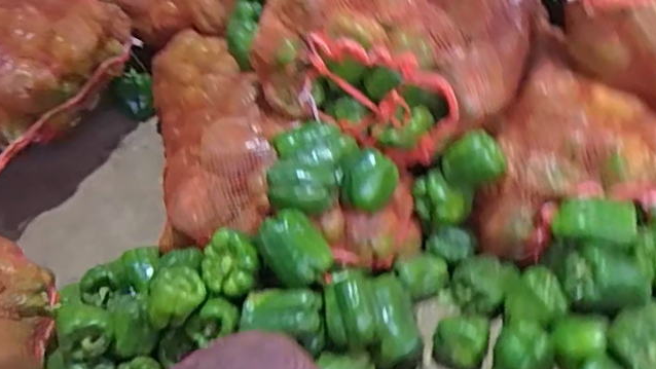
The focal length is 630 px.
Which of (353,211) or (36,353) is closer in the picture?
(36,353)

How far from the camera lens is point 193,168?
1.024 meters

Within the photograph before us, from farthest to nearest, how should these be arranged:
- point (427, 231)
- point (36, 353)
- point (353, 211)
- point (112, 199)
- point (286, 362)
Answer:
point (112, 199) > point (427, 231) > point (353, 211) > point (36, 353) > point (286, 362)

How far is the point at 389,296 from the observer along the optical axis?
2.946 ft

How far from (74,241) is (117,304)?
0.400m

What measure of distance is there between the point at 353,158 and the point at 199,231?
0.870 feet

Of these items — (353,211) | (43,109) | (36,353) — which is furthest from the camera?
(43,109)

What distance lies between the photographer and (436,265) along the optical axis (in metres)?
1.008

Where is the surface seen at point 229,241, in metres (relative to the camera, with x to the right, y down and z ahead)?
(-0.137, 0.079, 0.871)

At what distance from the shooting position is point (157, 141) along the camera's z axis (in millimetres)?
1544

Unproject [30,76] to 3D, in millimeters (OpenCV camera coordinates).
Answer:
(-563, -204, 1181)

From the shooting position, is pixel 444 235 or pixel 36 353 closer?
pixel 36 353

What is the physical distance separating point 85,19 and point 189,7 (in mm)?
223

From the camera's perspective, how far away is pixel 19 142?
45.10 inches

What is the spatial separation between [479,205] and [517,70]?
22.9cm

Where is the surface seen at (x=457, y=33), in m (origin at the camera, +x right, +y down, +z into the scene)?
(0.194, -0.227, 0.942)

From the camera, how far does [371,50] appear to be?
0.899 metres

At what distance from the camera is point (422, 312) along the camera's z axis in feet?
3.253

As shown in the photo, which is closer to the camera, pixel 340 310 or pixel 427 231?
pixel 340 310

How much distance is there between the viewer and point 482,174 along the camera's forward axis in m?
0.954

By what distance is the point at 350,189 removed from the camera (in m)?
0.921

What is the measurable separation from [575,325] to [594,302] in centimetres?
4.1

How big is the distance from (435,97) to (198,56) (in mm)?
634
